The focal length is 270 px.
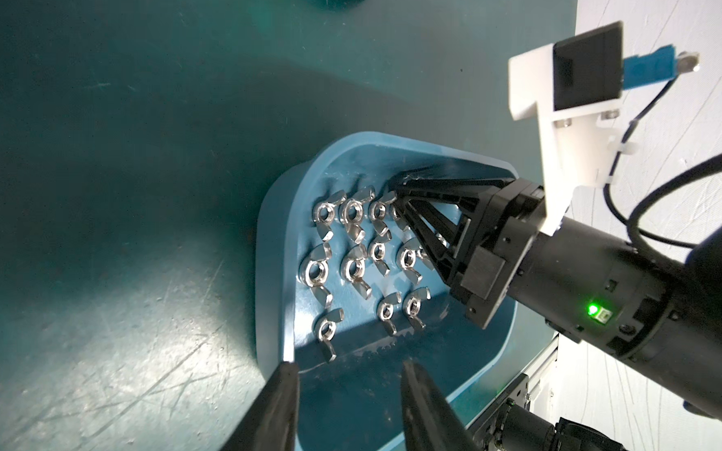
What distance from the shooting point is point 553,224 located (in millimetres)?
149

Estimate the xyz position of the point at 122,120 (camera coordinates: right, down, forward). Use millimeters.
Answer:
(-105, -43, 117)

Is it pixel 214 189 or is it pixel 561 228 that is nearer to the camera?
pixel 214 189

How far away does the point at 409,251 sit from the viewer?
24.6 cm

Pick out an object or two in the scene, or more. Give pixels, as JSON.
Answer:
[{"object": "storage box", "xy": [272, 250]}]

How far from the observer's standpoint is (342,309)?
0.659 feet

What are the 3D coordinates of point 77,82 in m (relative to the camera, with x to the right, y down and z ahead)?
(-0.115, -0.054, 0.107)

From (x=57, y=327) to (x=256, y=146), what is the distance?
0.115 meters

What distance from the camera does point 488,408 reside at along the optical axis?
400mm

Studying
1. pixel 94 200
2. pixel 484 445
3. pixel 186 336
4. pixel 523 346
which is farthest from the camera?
pixel 523 346

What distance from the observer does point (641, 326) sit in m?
0.143

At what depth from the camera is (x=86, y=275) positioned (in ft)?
0.371

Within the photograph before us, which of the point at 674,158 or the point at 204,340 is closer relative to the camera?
the point at 204,340

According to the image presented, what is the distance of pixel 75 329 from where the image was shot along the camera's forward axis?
11.3cm

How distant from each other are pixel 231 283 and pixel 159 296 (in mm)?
34

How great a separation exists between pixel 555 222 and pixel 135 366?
221 millimetres

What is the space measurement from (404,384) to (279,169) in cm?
12.8

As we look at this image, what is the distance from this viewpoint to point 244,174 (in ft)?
0.499
